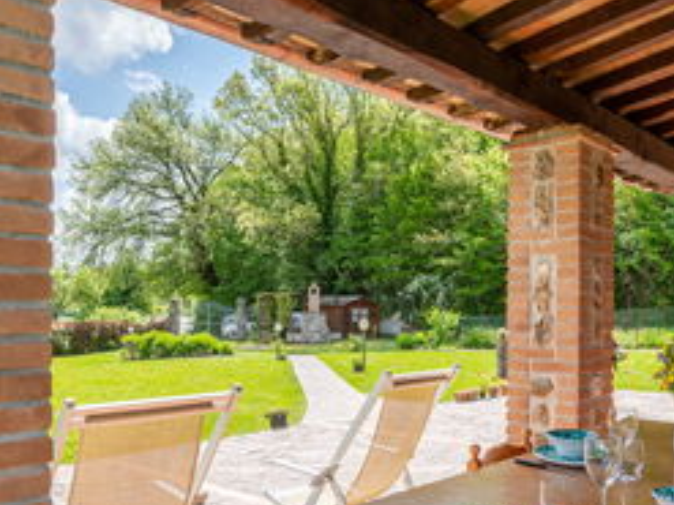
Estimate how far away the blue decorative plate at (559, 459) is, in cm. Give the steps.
Opposite edges: (533, 452), (584, 464)
Actual span ≈ 18.0 cm
Span in pixels = √((584 − 533)² + (464 − 452)²) = 52 px
Focal length ≈ 650 px
Depth = focal length × actual span / span in pixels = 650 × 18.0 / 52 = 225.0 cm
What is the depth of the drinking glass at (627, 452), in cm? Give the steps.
Opposite edges: (622, 416), (633, 481)
Actual span ≈ 17.4 cm
Span in pixels = √((633 − 622)² + (481 − 416)²) = 66 px
Depth = focal length × actual span / span in pixels = 650 × 17.4 / 66 = 171.4 cm
